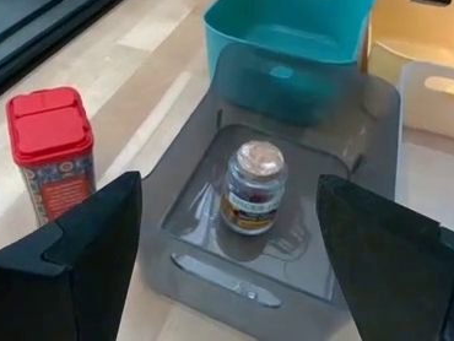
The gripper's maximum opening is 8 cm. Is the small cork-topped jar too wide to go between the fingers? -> No.
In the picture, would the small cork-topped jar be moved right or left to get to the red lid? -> Left.
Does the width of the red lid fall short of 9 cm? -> Yes.
